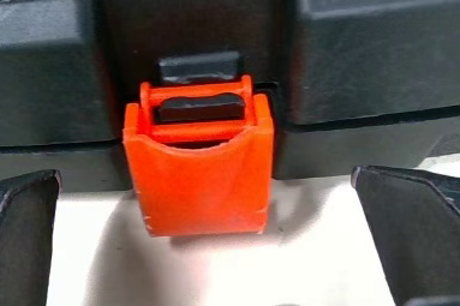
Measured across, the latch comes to 2.8 centimeters.
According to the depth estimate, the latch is 8.6 centimeters from the camera.
